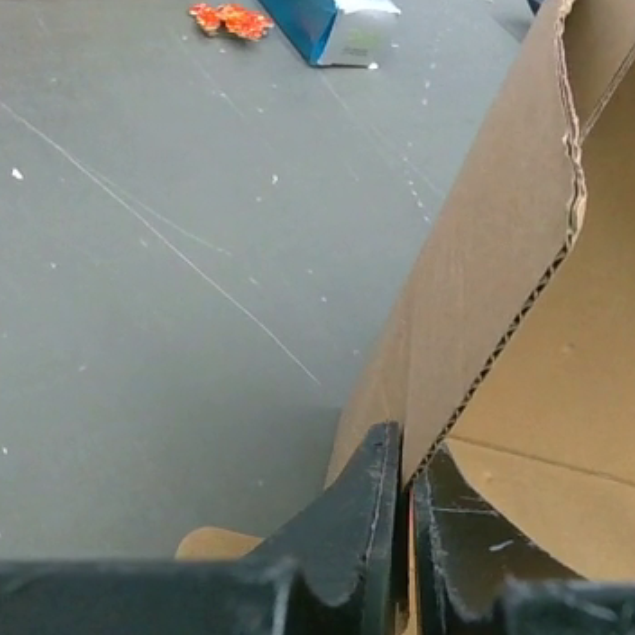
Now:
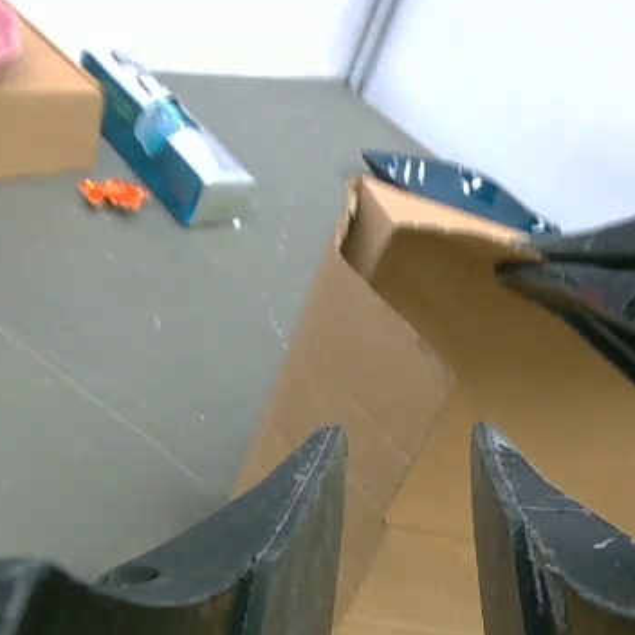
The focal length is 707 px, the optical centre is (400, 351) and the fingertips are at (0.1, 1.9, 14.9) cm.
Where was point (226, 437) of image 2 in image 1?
[351, 329]
